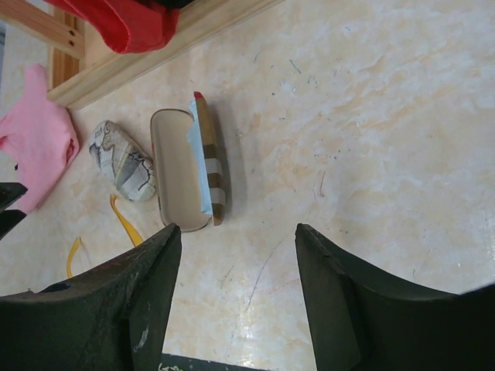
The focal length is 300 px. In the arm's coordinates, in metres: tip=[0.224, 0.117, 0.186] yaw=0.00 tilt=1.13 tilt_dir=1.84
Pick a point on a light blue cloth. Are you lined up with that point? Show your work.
Light blue cloth: at (205, 200)
Spot straight below the gripper: (329, 237)
Gap right in the picture ≈ -0.127 m
Gap up in the picture ≈ 0.041 m
Picture right, in the arm's axes = (cos(yaw), sin(yaw)) = (cos(0.00), sin(0.00)) = (1.000, 0.000)
Picture up, in the arm's axes = (-sin(yaw), cos(yaw)) = (0.000, 1.000)
Move = gap right × picture right + gap up × picture up = -0.127 × (1.000, 0.000) + 0.041 × (0.000, 1.000) = (-0.127, 0.041) m
Target = tip + move = (0.224, 0.117) + (-0.127, 0.041) = (0.097, 0.158) m
Length of the move = √((-0.127)² + 0.041²) = 0.133 m
Lined up (within 0.02 m)? 0.133 ≥ 0.02, so no
